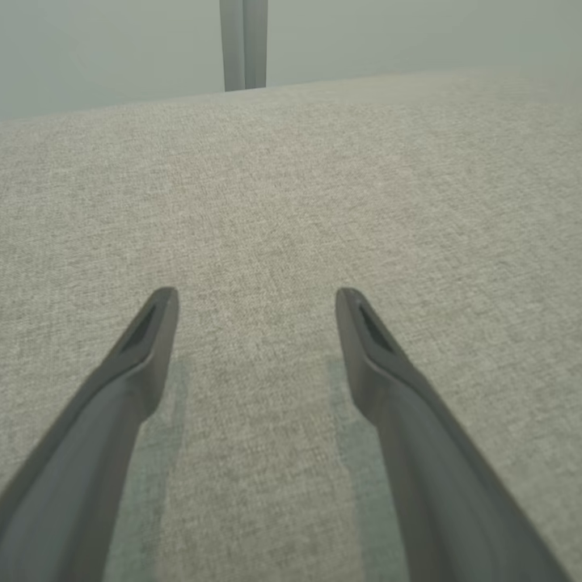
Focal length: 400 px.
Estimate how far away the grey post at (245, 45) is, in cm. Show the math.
Actual span ≈ 7.0 cm
Endpoints: (221, 45), (267, 45)
Apparent span = 267 - 221 = 46 px
Depth = focal length * actual span / apparent span = 400 * 7.0 / 46 = 60.9 cm
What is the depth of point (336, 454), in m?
0.101
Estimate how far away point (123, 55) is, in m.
0.529
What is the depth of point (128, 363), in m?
0.078
